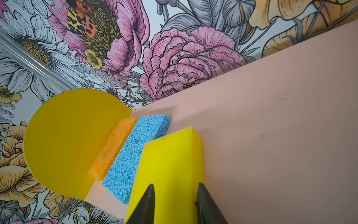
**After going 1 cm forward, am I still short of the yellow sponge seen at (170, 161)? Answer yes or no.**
Yes.

